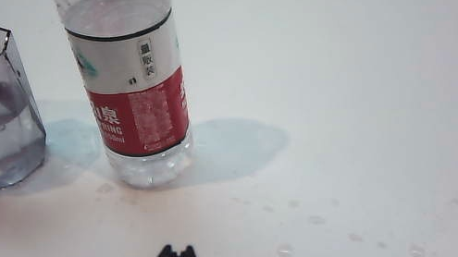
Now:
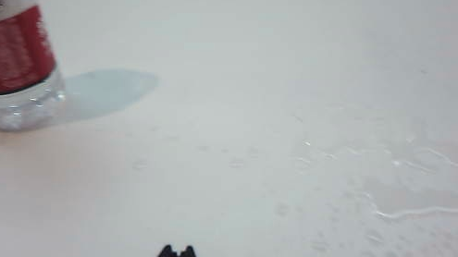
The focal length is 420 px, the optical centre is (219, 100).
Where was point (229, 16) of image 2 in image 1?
[357, 57]
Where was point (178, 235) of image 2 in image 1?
out of view
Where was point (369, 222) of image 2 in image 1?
out of view
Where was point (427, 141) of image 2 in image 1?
out of view
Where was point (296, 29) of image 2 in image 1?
[440, 79]
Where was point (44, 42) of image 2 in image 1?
[183, 102]
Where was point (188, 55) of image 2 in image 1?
[317, 106]
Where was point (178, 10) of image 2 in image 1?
[297, 47]
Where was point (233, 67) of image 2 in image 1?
[373, 127]
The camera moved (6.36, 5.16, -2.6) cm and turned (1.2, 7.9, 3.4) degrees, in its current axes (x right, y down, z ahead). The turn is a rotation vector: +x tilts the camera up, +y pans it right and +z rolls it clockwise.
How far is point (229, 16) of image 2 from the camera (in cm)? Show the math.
Match in image 1: (357, 57)
Lens distortion: small
Corrected for the turn = (357, 57) rotated by (-1.2, -7.9, -3.4) degrees = (293, 61)
Disparity in x = 293 - 229 = 64 px
Pixels from centre = 293 - 219 = 74 px
Depth = (focal length * move right - pixels from centre * move ahead) / disparity = (420 * 6.36 - 74 * (-2.6)) / 64 = (2671.2 - (-192.4)) / 64 = 2863.6 / 64 = 44.7 cm
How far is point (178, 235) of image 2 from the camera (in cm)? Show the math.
Match in image 1: out of view, so can't triangulate
Depth by eye ~ 23.8 cm
